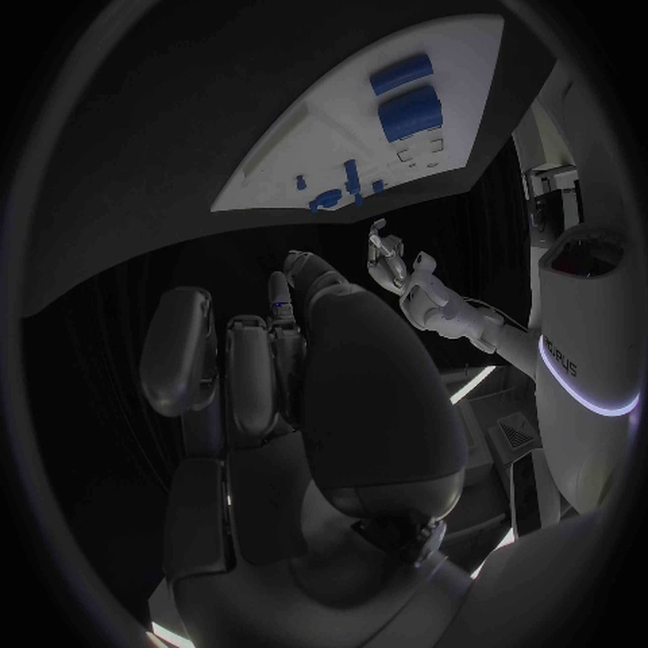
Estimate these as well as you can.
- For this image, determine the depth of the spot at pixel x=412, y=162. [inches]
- 9.6 in
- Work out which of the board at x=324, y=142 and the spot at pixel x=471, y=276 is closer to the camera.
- the board at x=324, y=142
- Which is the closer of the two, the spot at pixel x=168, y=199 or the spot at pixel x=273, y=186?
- the spot at pixel x=168, y=199
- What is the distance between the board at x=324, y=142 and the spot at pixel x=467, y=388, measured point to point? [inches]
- 88.0 in
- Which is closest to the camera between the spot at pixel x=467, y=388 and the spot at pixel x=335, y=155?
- the spot at pixel x=335, y=155
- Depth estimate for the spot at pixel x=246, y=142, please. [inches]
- 5.8 in
